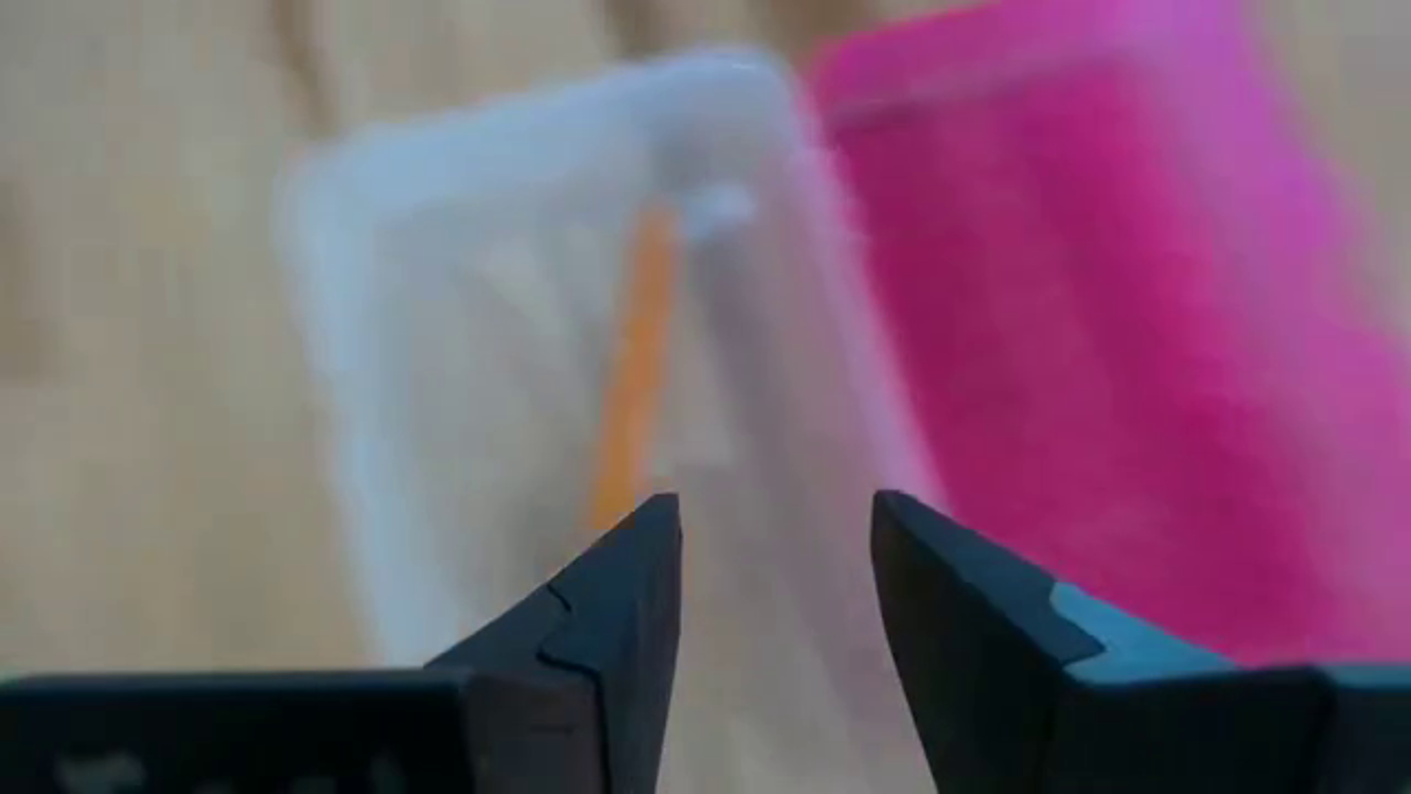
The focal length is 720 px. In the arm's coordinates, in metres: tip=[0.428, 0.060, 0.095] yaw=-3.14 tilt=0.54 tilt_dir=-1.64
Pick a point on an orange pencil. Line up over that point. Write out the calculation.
Orange pencil: pixel (633, 369)
Spot straight below the gripper: (740, 528)
Offset right in the picture ≈ -0.032 m
Offset up in the picture ≈ 0.047 m
Picture right, in the arm's axes = (cos(yaw), sin(yaw)) = (cos(-3.14), sin(-3.14)) = (-1.000, -0.002)
Picture up, in the arm's axes = (-sin(yaw), cos(yaw)) = (0.002, -1.000)
Move = offset right · picture right + offset up · picture up = -0.032 · (-1.000, -0.002) + 0.047 · (0.002, -1.000) = (0.032, -0.047) m
Goal = tip + move = (0.428, 0.060) + (0.032, -0.047) = (0.460, 0.013) m
Distance to move = √(0.032² + (-0.047)²) = 0.057 m
Lined up before the move (within 0.02 m)? 0.057 ≥ 0.02, so no
